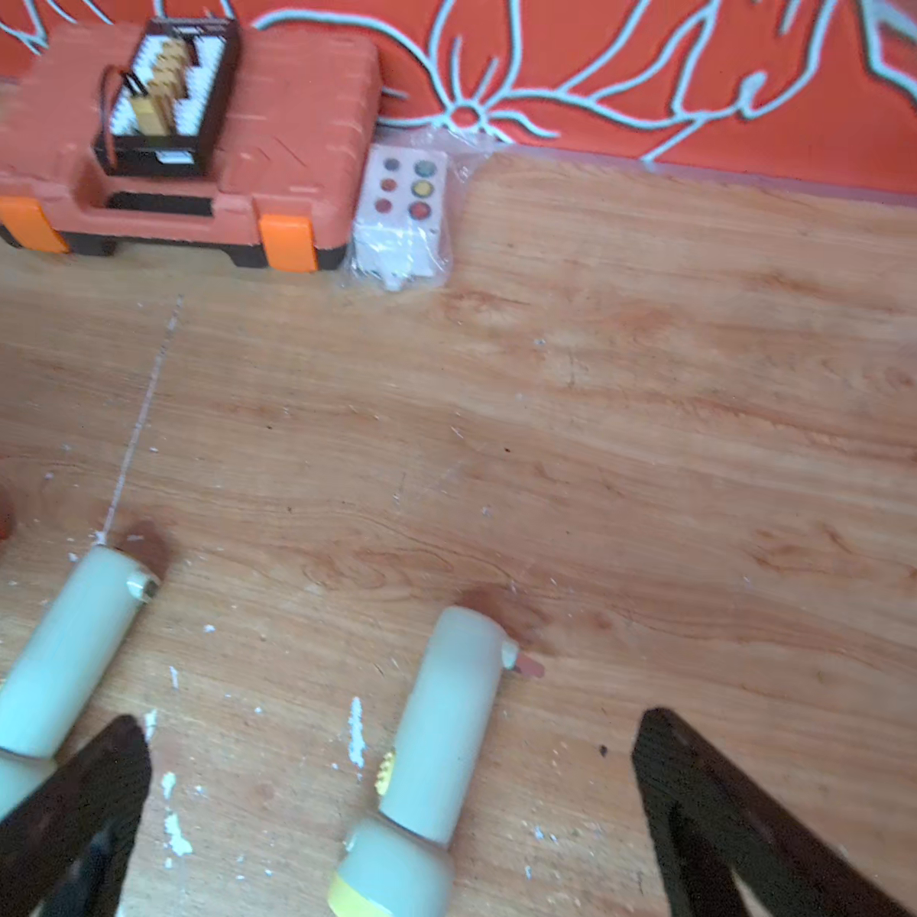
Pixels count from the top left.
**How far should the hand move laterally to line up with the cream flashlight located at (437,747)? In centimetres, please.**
right 1.8 centimeters

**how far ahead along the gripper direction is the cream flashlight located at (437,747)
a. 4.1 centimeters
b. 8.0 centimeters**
b

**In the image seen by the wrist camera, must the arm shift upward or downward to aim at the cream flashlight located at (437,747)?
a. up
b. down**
b

